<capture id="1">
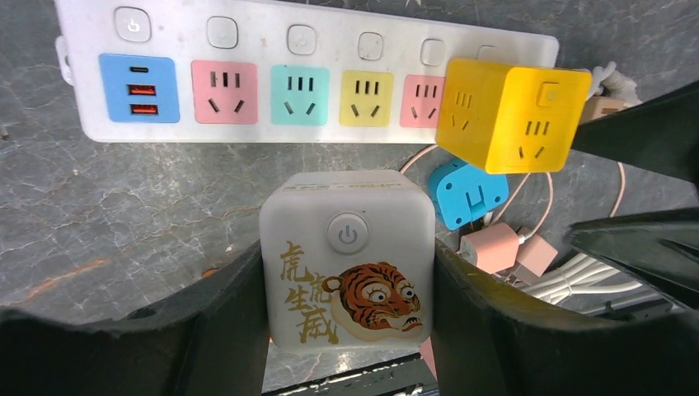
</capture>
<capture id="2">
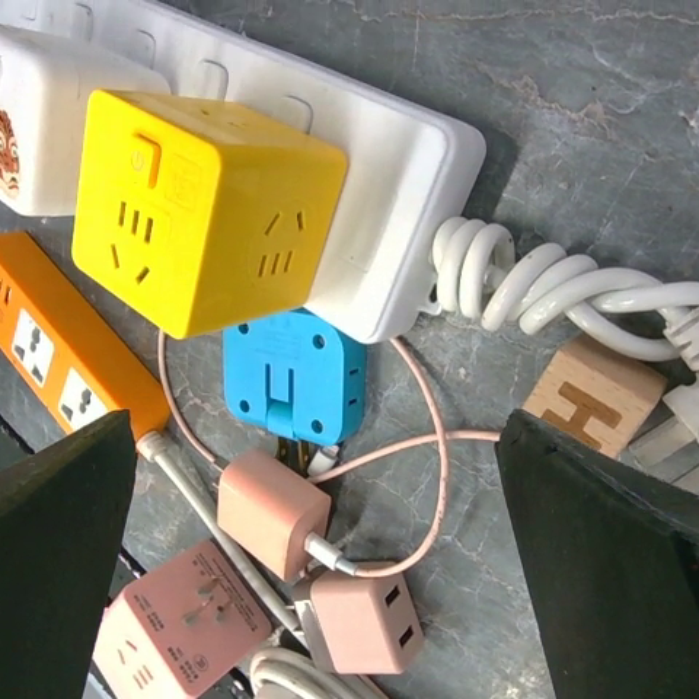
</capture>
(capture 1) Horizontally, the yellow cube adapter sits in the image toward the right.
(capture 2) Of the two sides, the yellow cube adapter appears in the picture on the left.
